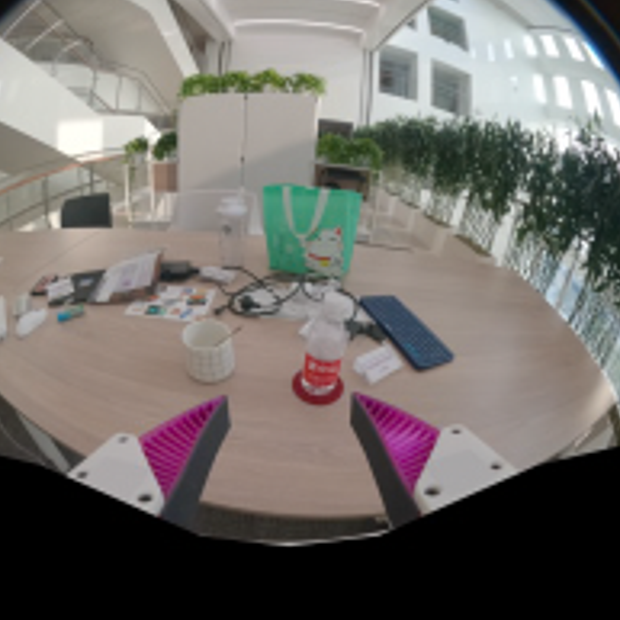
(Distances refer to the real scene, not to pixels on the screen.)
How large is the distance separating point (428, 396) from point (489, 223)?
265.3cm

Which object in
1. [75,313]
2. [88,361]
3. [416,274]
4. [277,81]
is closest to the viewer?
[88,361]

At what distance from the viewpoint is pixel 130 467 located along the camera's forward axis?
6.9 centimetres

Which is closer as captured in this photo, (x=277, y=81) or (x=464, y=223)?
(x=277, y=81)

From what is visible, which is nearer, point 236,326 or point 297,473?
point 297,473

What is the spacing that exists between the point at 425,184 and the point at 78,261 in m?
3.82

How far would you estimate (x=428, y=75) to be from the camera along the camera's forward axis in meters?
4.23

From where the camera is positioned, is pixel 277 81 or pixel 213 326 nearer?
pixel 213 326

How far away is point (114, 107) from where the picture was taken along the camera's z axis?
9.344ft

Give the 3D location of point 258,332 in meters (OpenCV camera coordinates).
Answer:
(-0.106, 0.047, 0.574)

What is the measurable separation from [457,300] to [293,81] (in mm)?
2801

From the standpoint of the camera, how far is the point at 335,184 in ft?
9.37

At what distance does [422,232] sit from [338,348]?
10.786ft

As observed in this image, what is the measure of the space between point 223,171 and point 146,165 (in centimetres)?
110.6

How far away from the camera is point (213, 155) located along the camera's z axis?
2.47m

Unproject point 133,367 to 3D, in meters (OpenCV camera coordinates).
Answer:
(-0.317, 0.111, 0.428)

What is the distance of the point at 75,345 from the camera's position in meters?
0.43

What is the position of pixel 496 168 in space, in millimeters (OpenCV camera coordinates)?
(1803, -1280, 1941)

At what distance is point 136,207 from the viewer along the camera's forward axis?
297.2 cm

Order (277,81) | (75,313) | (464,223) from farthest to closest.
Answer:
1. (464,223)
2. (277,81)
3. (75,313)

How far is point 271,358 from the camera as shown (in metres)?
0.52

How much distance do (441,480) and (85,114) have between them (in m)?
4.93

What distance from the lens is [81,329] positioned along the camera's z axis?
1.552 ft
